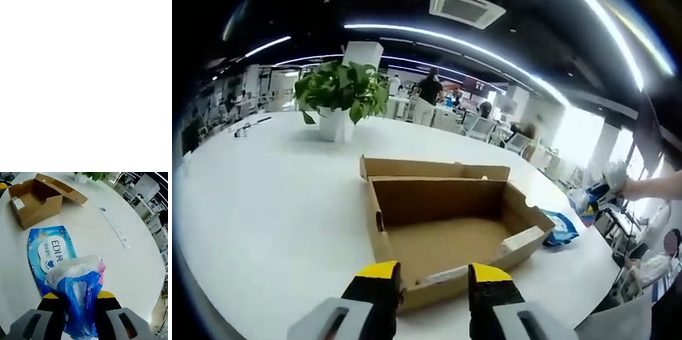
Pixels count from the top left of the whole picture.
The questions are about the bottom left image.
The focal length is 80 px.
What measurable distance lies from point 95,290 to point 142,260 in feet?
1.39

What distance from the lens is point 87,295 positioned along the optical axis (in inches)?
3.10

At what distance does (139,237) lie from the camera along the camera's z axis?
17.68 inches

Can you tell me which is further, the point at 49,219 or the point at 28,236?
the point at 49,219

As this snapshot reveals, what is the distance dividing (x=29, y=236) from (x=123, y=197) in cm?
359.0

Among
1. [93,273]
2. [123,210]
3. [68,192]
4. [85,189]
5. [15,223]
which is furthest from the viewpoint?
[123,210]

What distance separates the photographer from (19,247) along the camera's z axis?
0.19 metres

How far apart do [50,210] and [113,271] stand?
306mm

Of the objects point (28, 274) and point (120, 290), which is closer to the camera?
point (28, 274)

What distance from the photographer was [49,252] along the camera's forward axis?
18.2 centimetres

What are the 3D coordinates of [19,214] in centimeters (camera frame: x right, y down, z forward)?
(-17.1, -11.3, 14.9)

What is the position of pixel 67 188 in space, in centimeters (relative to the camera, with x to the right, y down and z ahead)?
(-8.5, -37.4, 33.1)

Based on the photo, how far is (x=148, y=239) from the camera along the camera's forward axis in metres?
0.51

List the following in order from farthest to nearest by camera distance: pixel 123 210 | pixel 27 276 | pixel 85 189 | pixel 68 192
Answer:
pixel 123 210 → pixel 85 189 → pixel 68 192 → pixel 27 276

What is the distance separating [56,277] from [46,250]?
0.381 ft

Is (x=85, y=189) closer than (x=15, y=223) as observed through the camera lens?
No

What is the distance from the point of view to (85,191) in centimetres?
45.1

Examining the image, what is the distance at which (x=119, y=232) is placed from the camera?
375mm

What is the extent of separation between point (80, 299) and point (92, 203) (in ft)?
1.57

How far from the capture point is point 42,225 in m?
0.24

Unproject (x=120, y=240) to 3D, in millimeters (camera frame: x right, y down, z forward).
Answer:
(175, -74, 354)

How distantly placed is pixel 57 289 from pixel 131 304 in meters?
0.33

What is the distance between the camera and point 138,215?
0.66 meters
